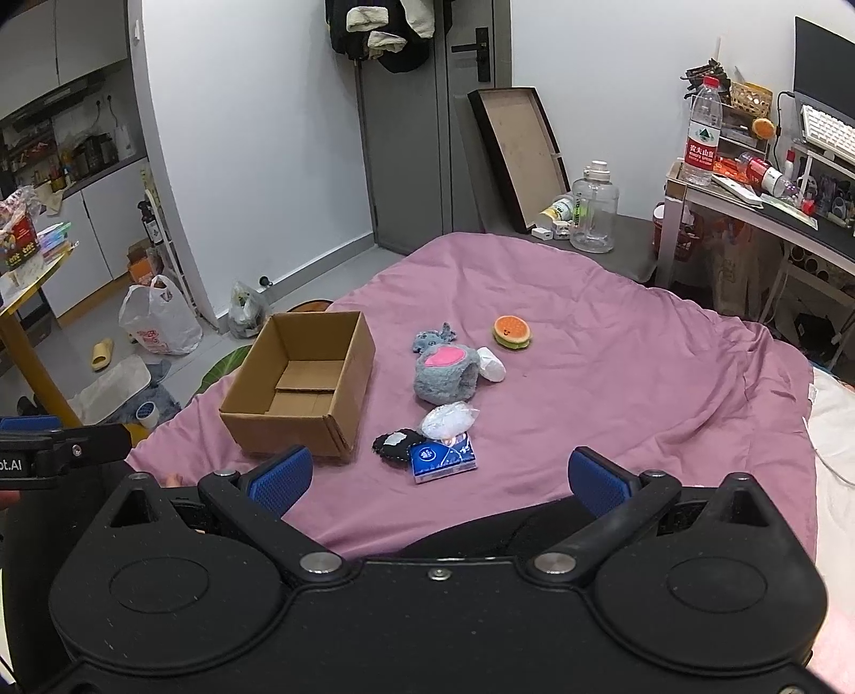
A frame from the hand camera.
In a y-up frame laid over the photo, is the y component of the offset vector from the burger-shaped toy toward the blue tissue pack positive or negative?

Negative

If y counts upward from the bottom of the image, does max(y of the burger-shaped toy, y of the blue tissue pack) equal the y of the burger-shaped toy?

Yes

